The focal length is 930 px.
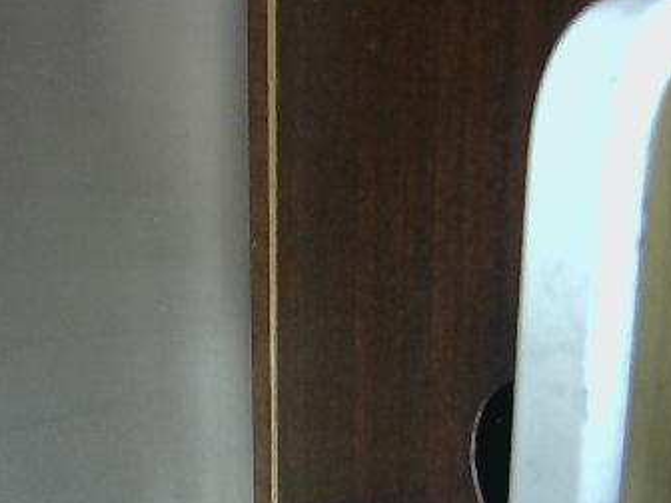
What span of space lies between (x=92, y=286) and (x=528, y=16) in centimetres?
13.1

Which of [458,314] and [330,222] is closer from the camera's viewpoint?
[458,314]

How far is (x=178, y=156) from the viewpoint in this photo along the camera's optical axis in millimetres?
250

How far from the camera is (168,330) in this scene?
0.255 meters

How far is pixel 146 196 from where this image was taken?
24.6 centimetres

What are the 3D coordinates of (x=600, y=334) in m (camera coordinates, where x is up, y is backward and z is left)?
(-0.010, -0.114, -0.031)

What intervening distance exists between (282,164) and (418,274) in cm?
6.0

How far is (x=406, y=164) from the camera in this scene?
0.660ft

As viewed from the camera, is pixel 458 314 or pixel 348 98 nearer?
pixel 458 314

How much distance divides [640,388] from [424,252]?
66mm

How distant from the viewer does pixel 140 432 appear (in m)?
0.255

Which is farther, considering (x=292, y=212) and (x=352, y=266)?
(x=292, y=212)

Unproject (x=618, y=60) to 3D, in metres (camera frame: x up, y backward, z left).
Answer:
(0.021, -0.110, -0.031)

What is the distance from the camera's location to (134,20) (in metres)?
0.238

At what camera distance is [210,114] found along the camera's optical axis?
0.254m

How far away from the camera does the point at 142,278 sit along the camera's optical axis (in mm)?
249

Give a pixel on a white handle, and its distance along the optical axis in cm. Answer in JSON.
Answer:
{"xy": [578, 380], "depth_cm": 11.6}
